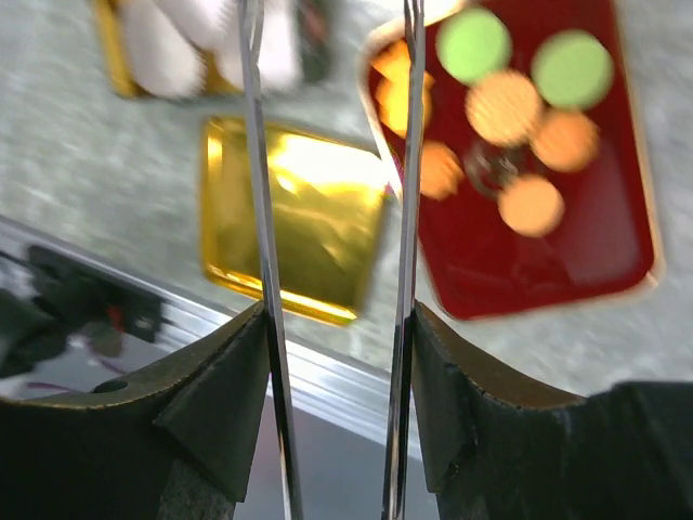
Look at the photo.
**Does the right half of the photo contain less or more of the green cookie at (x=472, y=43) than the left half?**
More

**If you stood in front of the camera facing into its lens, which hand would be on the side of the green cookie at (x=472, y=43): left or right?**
Left

